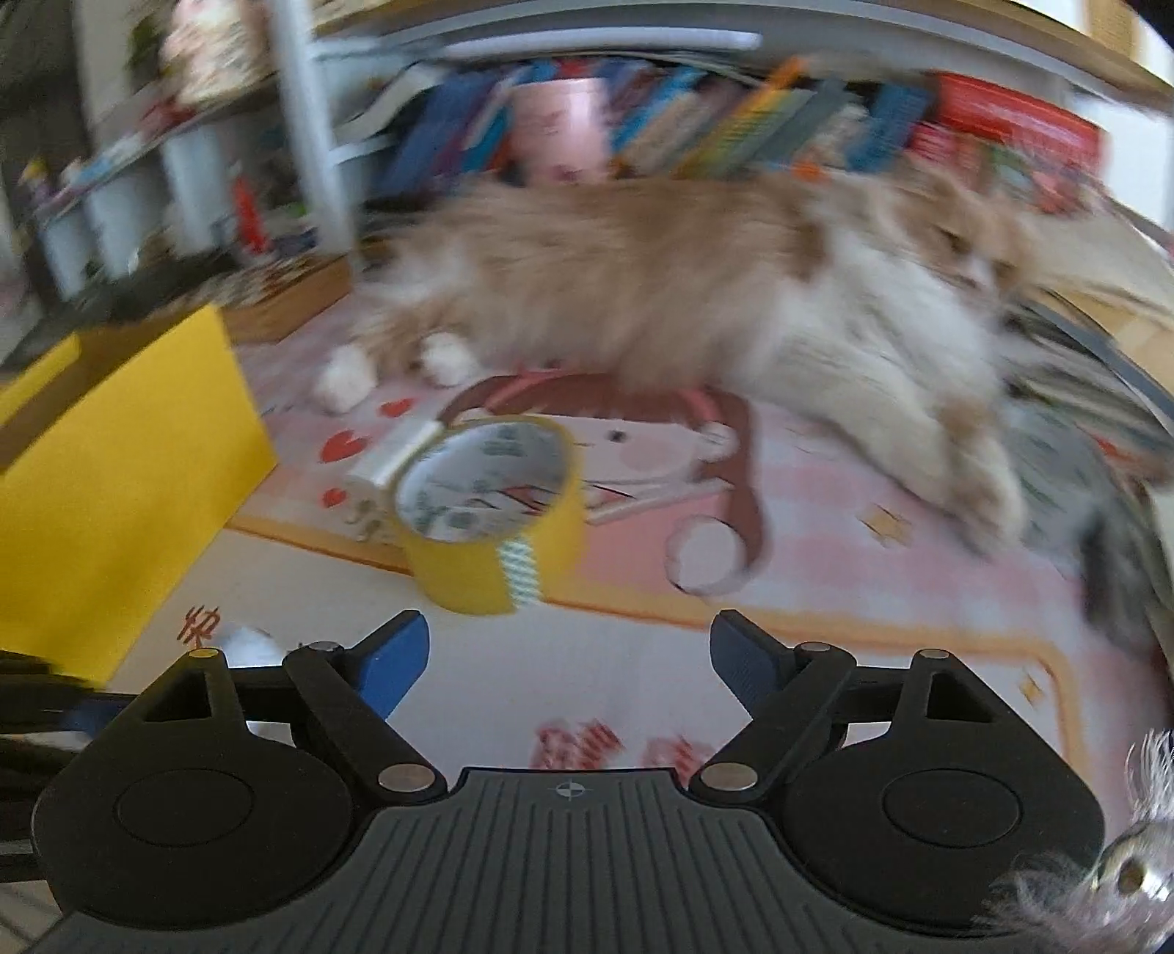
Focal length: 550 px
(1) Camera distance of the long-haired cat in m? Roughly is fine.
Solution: 0.28m
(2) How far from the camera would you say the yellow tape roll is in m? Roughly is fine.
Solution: 0.25m
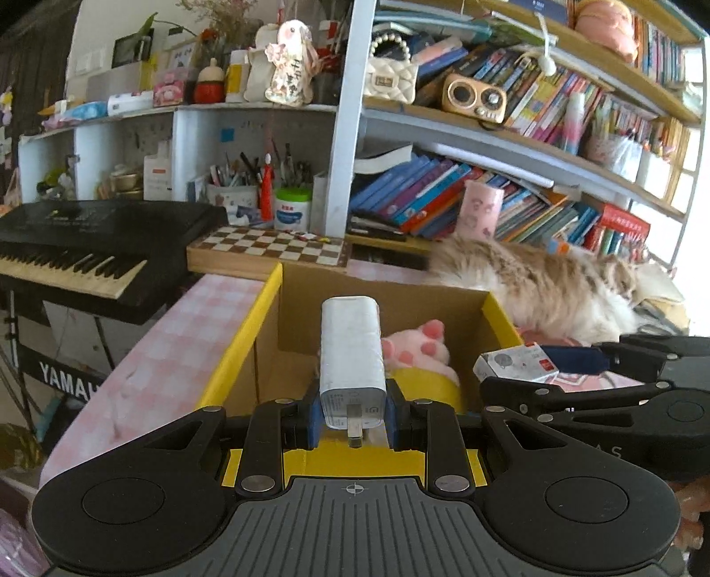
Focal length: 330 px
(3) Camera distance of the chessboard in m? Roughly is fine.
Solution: 0.51m
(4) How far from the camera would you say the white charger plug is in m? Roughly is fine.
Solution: 0.11m
